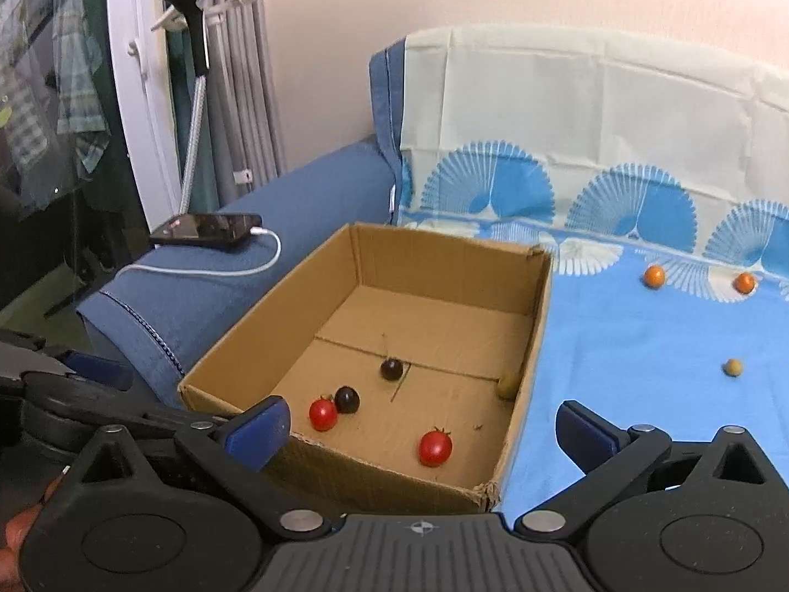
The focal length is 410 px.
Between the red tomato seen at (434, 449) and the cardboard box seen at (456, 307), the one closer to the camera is the red tomato.
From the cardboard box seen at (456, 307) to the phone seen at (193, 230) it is 15 inches.
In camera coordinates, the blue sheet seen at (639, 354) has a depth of 20 inches.
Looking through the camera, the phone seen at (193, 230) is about 19 inches away.
